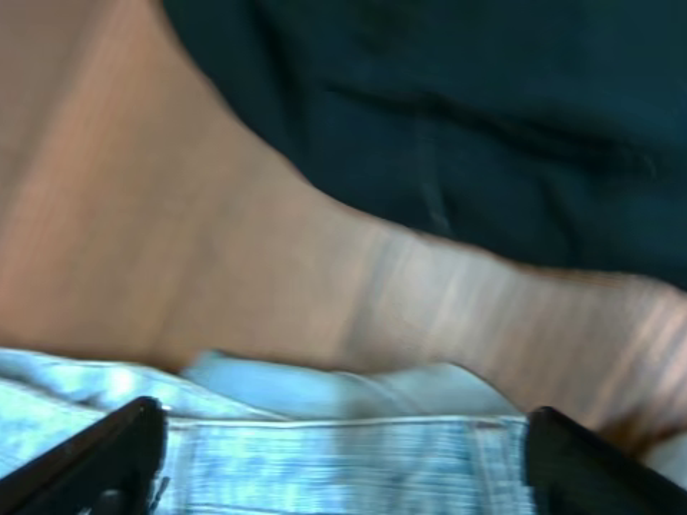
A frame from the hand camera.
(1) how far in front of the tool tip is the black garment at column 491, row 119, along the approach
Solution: Looks like 0.097 m.
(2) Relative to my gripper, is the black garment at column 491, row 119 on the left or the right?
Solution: Pretty sure it's right.
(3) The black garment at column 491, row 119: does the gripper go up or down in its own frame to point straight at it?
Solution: The gripper should go up.
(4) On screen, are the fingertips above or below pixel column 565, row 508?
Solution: In the image, the fingertips are above pixel column 565, row 508.
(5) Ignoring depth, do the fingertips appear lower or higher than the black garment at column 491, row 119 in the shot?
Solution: In the shot, the fingertips appear lower than the black garment at column 491, row 119.
